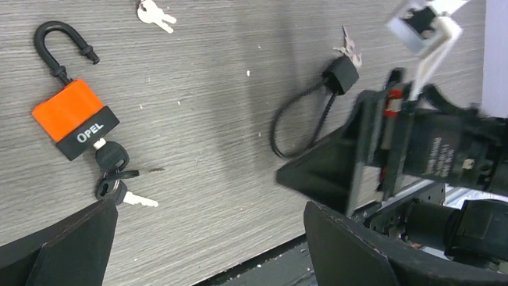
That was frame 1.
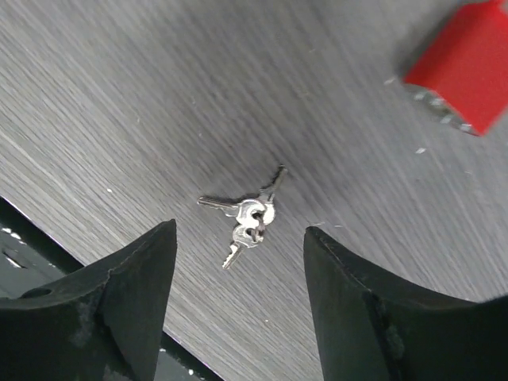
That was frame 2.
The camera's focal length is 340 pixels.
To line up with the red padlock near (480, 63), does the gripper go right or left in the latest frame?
right
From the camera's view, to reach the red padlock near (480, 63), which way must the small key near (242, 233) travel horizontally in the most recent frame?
right
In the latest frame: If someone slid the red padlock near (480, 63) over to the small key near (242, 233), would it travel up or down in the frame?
down
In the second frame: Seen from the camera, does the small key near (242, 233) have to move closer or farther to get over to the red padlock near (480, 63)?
closer
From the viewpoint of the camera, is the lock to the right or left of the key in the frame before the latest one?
left
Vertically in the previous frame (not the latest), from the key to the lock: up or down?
down
